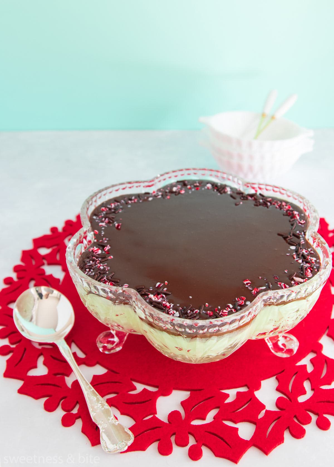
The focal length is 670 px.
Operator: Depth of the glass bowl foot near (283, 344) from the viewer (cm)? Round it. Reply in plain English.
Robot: Roughly 55cm.
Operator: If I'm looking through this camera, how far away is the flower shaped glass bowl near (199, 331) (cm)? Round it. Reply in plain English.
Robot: 48cm from the camera.
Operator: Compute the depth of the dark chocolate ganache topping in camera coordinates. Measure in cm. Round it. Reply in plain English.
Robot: Looks like 56cm.
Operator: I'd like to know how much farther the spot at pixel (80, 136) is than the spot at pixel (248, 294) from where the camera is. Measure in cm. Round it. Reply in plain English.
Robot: 43cm behind.
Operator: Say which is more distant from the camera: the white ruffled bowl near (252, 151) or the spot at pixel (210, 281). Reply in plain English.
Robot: That would be the white ruffled bowl near (252, 151).
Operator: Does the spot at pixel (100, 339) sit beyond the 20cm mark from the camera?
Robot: yes
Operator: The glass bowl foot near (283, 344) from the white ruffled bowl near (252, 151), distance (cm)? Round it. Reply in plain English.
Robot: 28cm
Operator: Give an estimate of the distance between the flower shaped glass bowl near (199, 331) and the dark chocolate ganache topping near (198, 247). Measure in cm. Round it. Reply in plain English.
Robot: About 10cm apart.
